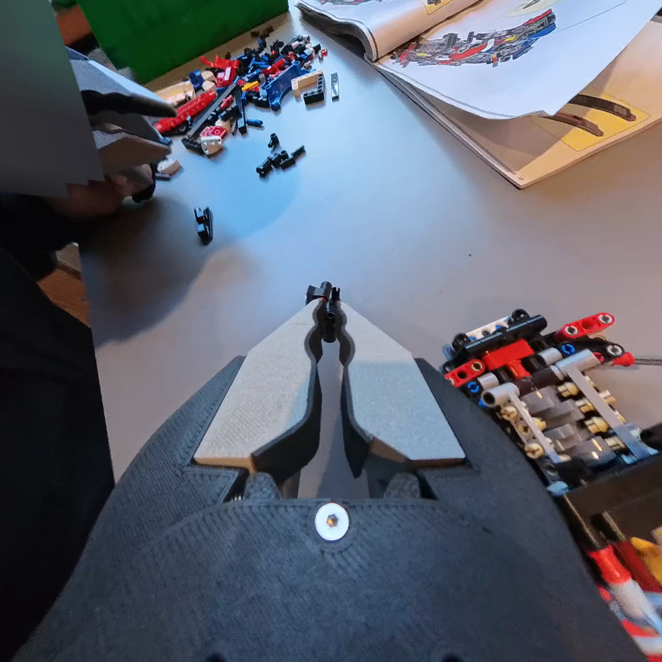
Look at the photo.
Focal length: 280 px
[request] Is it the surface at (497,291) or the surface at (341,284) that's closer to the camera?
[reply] surface at (497,291)
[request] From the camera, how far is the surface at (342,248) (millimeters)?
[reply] 225
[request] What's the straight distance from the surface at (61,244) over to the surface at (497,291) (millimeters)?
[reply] 432
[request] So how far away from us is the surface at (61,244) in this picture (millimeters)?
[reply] 308
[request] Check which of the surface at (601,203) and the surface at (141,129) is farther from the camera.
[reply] surface at (141,129)
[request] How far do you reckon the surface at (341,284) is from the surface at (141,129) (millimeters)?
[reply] 205
